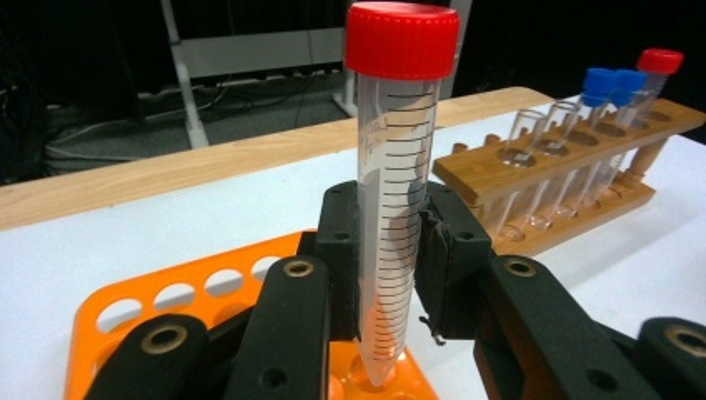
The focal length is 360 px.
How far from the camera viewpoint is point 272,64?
5.387 ft

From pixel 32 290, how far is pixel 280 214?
0.526 ft

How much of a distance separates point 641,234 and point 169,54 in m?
2.079

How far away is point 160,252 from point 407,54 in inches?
9.65

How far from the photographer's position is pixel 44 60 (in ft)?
4.774

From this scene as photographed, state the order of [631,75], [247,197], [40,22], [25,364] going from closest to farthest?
[25,364] → [631,75] → [247,197] → [40,22]

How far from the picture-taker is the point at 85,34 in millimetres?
1274

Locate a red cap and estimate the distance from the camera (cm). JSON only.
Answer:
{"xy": [403, 44], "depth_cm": 5.8}

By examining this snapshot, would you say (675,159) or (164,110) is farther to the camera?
(164,110)

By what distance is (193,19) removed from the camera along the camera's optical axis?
160.9cm

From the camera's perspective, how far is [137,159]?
4.783 ft

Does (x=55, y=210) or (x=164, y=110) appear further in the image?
(x=164, y=110)

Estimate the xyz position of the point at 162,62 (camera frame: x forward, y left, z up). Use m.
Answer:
(1.827, 0.971, 0.704)

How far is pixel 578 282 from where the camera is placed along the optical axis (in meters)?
0.248

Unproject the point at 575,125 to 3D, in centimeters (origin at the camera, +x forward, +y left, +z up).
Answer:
(23.6, -14.6, 4.9)

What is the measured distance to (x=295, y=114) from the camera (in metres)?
1.845

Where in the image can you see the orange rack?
[125,304]

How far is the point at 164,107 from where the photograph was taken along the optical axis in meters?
1.835

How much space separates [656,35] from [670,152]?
0.654 meters
